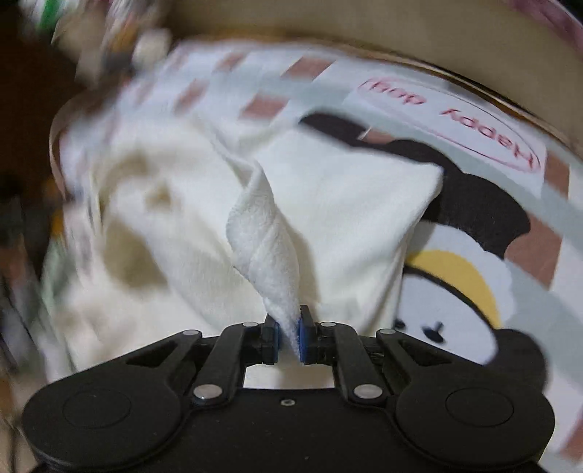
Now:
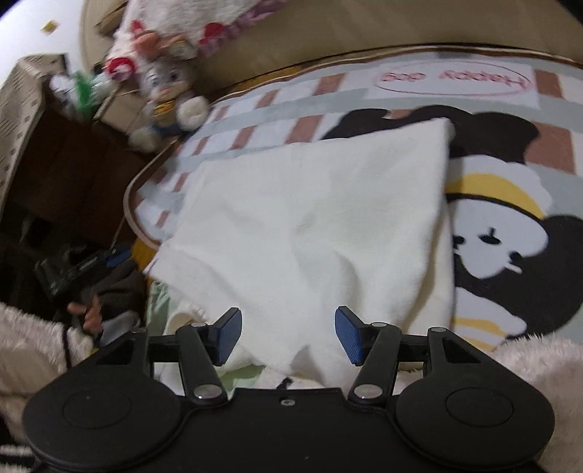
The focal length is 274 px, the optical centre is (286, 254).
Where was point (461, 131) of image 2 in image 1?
[445, 189]
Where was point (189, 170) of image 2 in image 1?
[126, 115]
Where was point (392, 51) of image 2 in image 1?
[397, 59]
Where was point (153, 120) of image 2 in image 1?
[108, 48]
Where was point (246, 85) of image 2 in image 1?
[219, 36]
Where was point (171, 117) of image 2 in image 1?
[127, 49]
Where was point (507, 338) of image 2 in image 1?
hidden
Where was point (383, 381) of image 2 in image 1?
on the gripper
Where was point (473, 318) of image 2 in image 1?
hidden
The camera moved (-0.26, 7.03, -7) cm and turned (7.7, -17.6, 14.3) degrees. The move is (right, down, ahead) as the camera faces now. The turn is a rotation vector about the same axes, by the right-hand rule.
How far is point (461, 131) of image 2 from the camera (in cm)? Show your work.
In image 1: (445, 189)
Lens distortion: too large to triangulate
Depth by eye ≈ 27.5 cm
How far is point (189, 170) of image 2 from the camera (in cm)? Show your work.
In image 1: (126, 115)
Lens distortion: too large to triangulate
Depth by eye ≈ 76.5 cm
